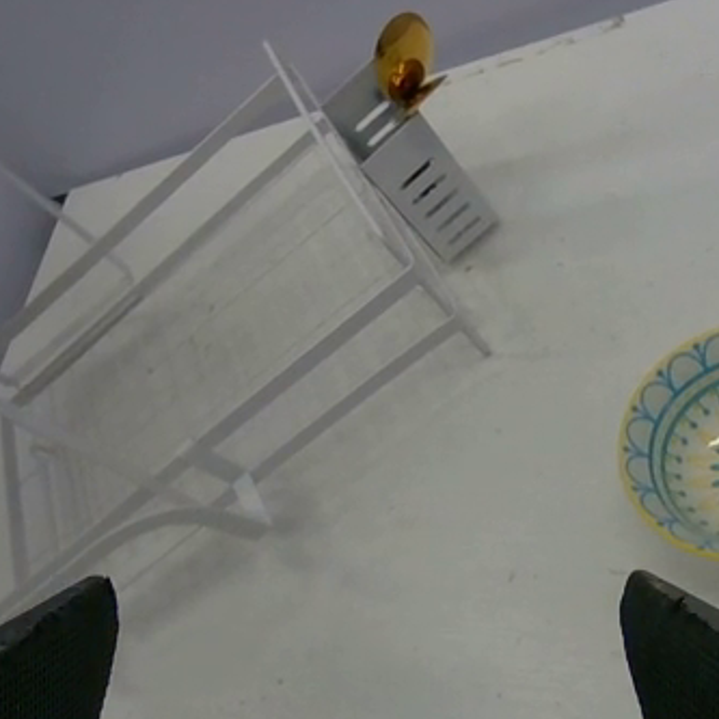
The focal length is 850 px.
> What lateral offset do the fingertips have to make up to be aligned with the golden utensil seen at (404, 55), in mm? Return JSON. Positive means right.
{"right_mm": 15}
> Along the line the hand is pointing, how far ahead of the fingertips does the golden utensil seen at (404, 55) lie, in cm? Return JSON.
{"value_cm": 36.8}
